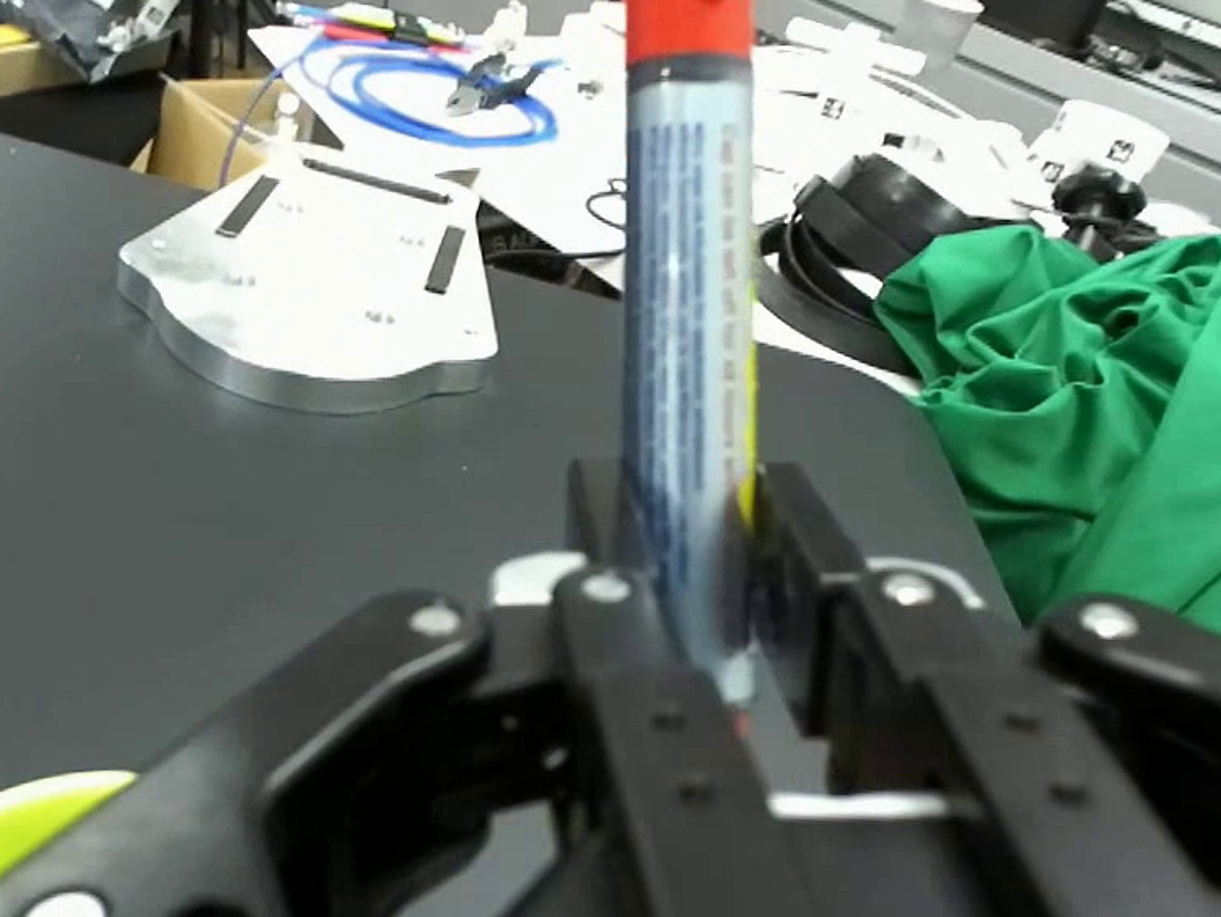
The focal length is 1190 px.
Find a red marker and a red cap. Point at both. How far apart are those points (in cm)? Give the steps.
Red marker: at (702, 328), depth ≈ 15.5 cm
Red cap: at (679, 23), depth ≈ 15.4 cm
Difference in the image plane ≈ 3.9 cm
Depth difference = 15.5 − 15.4 = 0.1 cm
Total distance = √(difference in the image plane² + depth difference²) = √(3.9² + 0.1²) = 3.9 cm
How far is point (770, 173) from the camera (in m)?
1.014
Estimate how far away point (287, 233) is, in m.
0.645
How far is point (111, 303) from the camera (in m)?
0.578
